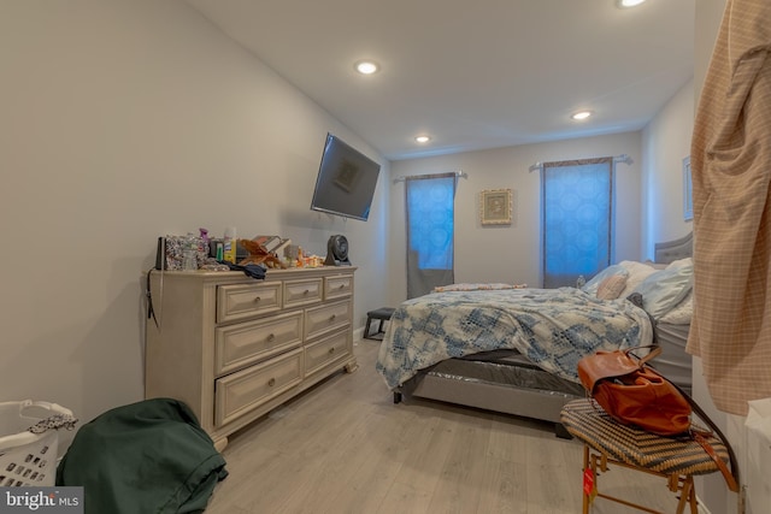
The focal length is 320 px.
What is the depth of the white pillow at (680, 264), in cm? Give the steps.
Opposite edges: (666, 266), (692, 264)
Real size: about 16.8 cm
Size in pixels = sqrt((692 - 666)^2 + (266 - 264)^2) = 26 px
Depth = focal length * real size / size in pixels = 320 * 16.8 / 26 = 206.8 cm
